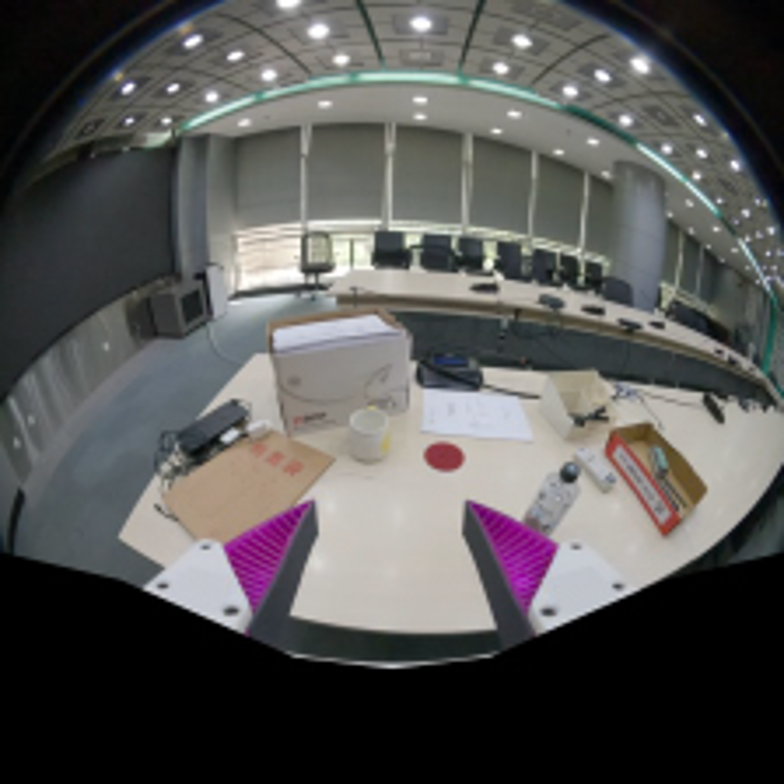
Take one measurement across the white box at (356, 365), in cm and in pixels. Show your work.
True size ≈ 30.9 cm
Opposite edges: (278, 378), (412, 356)
Size in the image = √((412 - 278)² + (378 - 356)²) = 136 px
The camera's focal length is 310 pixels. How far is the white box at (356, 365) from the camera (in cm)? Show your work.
Distance = focal length × true size / size in the image = 310 × 30.9 / 136 = 70.4 cm
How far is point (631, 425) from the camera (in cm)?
66.1
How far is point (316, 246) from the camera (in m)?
4.529
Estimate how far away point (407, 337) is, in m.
0.682
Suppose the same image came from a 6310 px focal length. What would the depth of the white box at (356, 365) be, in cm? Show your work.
Distance = focal length × true size / size in the image = 6310 × 30.9 / 136 = 1433.7 cm
